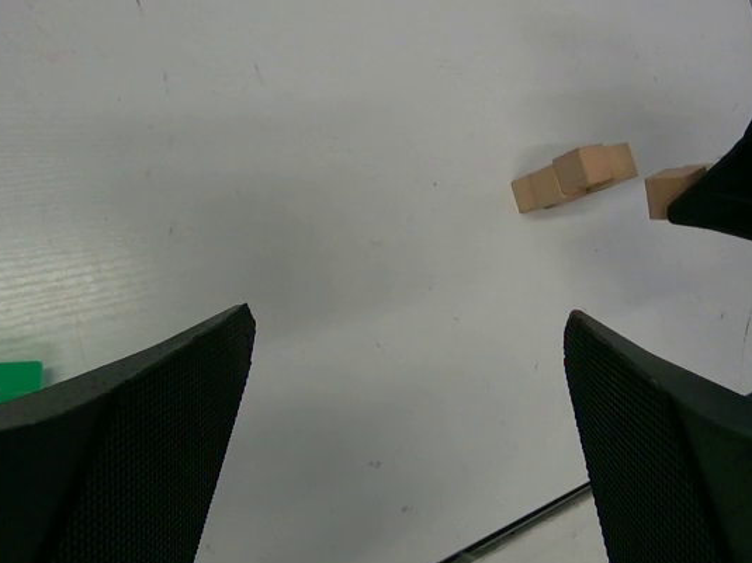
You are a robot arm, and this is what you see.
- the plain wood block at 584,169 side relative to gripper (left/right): Right.
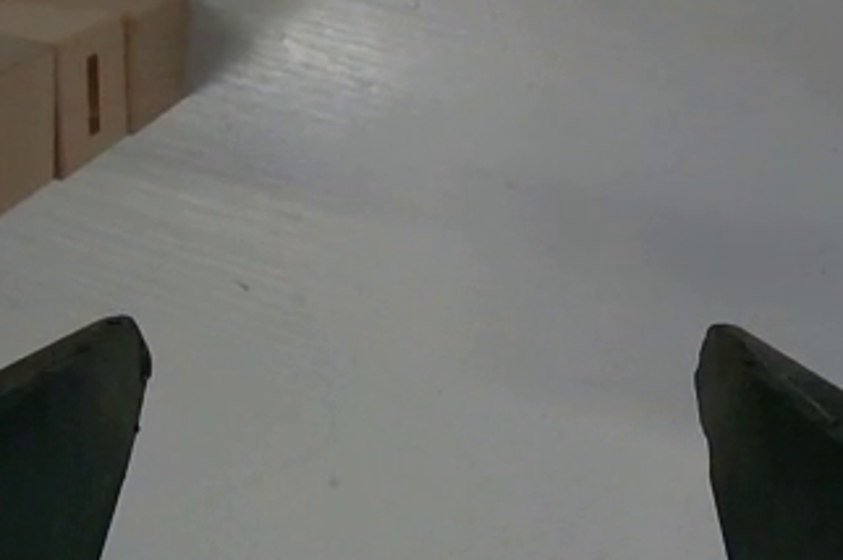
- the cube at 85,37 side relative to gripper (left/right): Left.
